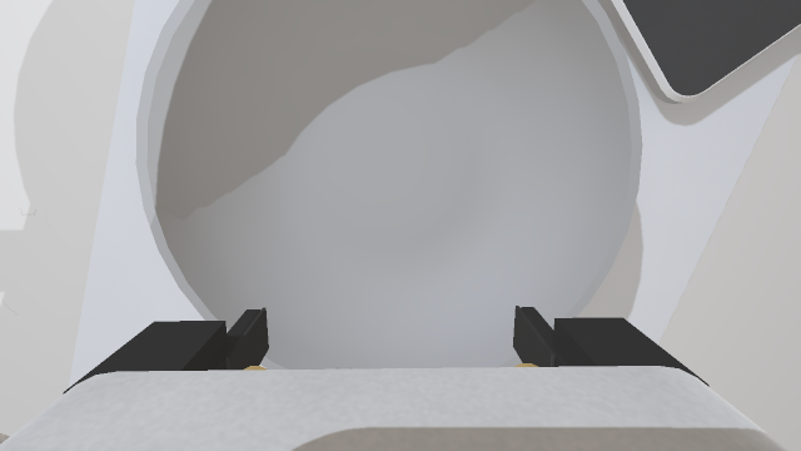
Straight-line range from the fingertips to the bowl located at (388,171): 6.0 cm.
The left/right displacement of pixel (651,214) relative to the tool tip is 9.7 cm to the right.
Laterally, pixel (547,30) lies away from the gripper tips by 4.5 cm to the right.
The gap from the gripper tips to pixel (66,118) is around 13.4 cm.
